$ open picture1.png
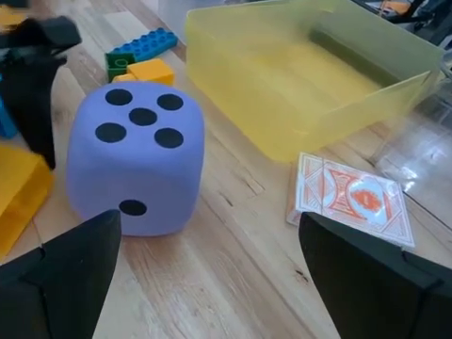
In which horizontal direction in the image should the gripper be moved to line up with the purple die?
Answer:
left
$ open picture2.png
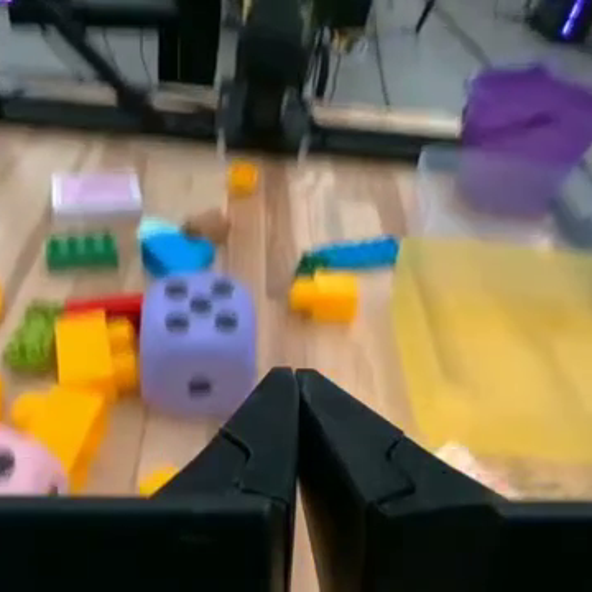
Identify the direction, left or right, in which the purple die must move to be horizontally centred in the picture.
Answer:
right
